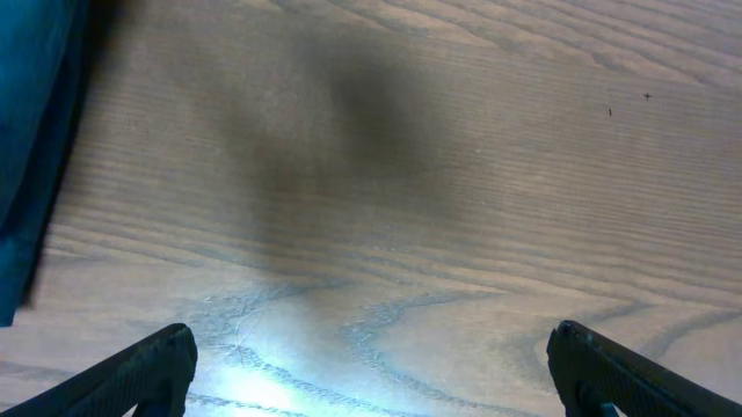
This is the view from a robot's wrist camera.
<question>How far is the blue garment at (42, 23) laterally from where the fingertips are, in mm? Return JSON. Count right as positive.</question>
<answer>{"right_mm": -155}</answer>
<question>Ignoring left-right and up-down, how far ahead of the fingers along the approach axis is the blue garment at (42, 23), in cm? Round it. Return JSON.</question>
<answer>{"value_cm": 13}</answer>
